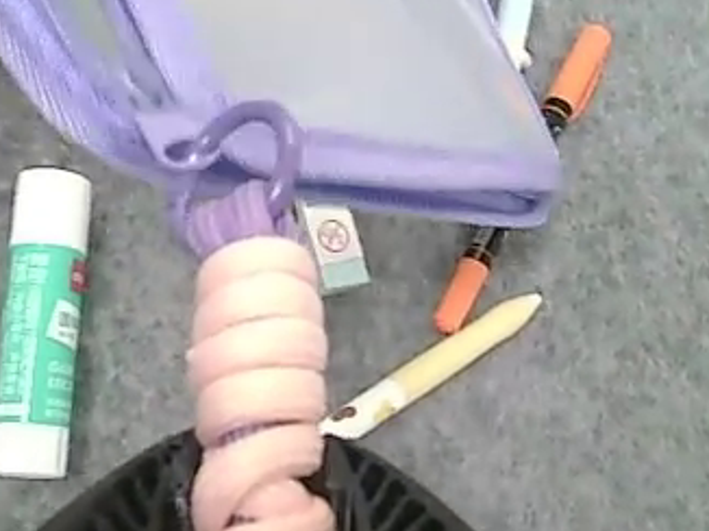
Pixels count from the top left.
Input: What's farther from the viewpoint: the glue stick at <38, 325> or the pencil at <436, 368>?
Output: The pencil.
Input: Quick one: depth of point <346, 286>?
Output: 11.6 in.
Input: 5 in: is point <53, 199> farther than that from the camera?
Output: Yep.
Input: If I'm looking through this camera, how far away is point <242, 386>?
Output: 4.7 in.
